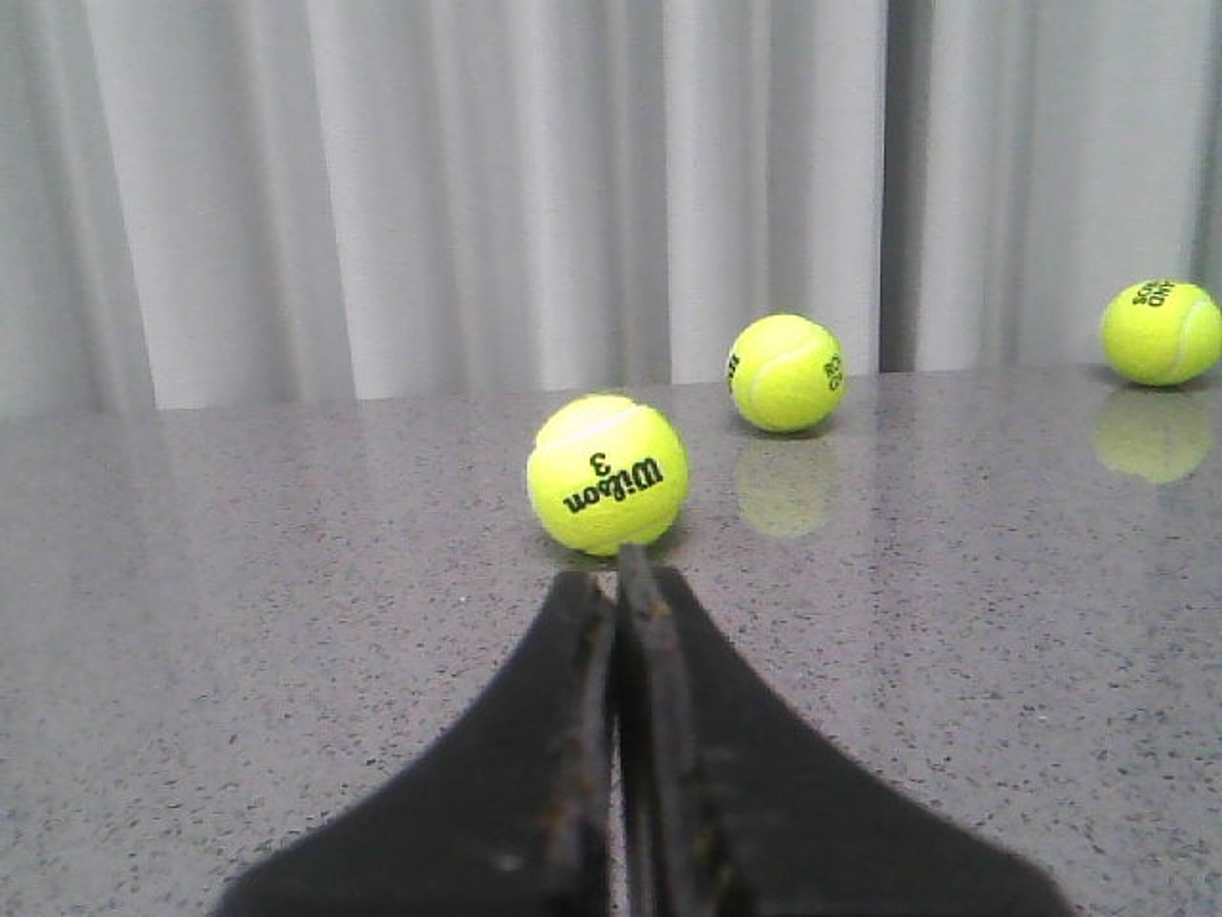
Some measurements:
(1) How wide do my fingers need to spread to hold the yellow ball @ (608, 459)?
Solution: Somewhere near 2.6 inches.
